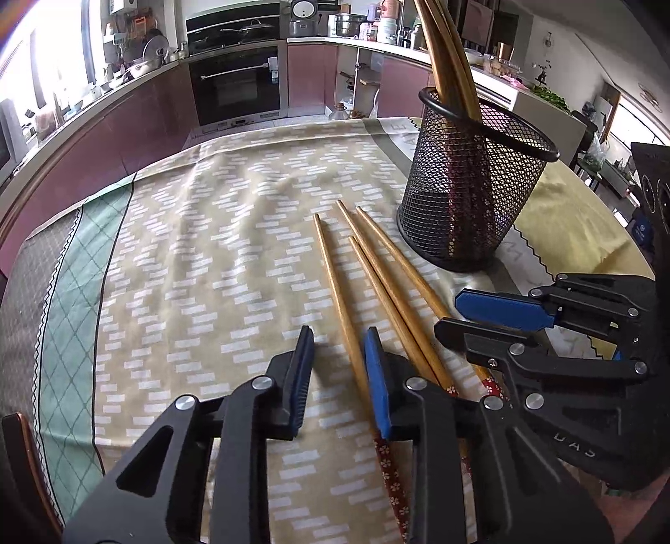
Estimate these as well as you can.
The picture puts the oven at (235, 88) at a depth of one hundred sixty-five centimetres.
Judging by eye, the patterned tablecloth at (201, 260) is fifteen centimetres from the camera.
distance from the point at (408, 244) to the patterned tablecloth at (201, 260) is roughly fourteen centimetres
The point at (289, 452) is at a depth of nine centimetres.
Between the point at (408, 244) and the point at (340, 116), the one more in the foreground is the point at (408, 244).
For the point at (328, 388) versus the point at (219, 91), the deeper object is the point at (219, 91).
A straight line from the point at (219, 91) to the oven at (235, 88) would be fourteen centimetres long.
